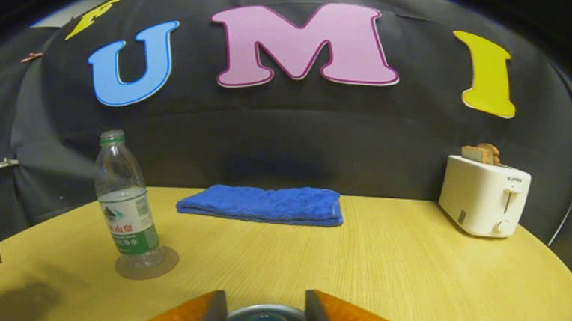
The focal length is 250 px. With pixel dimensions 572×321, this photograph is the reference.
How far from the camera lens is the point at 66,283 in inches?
7.18

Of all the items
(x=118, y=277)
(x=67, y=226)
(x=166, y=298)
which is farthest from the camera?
(x=67, y=226)

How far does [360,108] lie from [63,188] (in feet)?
3.09

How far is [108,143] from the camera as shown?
0.22m

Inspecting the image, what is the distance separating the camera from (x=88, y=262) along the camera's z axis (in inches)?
9.79

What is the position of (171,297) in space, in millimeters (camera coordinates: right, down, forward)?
(-126, 166, 200)

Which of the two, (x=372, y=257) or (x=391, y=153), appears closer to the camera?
(x=372, y=257)

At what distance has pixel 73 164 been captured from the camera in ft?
1.85

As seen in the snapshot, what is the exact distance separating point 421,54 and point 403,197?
391 millimetres

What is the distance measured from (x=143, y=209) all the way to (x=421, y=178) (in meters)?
0.58

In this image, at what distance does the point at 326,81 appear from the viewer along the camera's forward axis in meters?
0.47

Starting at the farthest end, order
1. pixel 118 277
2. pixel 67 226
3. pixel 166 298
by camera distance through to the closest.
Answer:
pixel 67 226
pixel 118 277
pixel 166 298

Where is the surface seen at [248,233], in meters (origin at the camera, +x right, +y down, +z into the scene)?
(-0.063, 0.138, 0.379)

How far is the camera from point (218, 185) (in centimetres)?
59.9

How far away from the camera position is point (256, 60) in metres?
0.47

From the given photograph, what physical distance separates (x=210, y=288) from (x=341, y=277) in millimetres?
160

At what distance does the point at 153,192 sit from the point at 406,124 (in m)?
0.68

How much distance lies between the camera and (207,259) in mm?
291

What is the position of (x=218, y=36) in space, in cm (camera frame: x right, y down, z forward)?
(-13.6, -32.5, 45.8)

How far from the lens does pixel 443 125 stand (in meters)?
0.46

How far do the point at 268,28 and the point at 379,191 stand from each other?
0.49 m

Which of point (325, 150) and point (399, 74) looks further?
point (325, 150)
